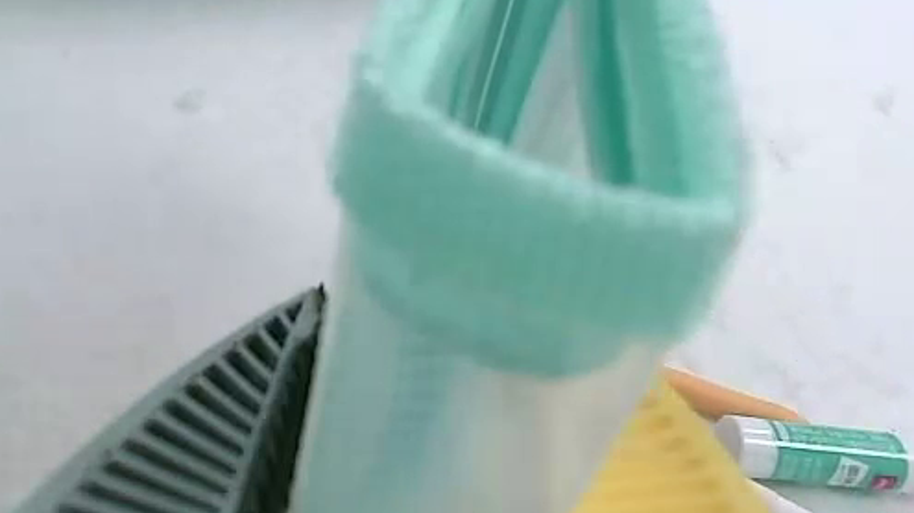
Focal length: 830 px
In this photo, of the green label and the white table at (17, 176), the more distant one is the white table.
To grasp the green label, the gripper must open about 19 millimetres.
